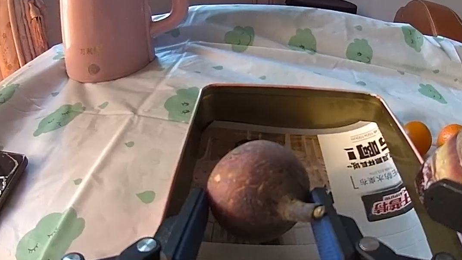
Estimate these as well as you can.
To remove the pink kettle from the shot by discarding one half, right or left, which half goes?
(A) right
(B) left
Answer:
(B)
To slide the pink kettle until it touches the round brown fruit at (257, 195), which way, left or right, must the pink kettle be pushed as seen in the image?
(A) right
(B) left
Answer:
(A)
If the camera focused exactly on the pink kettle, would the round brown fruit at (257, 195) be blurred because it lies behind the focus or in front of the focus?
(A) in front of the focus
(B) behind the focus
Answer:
(A)
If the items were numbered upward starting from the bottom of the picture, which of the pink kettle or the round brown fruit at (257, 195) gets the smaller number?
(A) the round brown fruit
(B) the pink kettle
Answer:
(A)
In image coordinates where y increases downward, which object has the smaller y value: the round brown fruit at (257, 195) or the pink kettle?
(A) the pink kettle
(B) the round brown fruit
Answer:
(A)
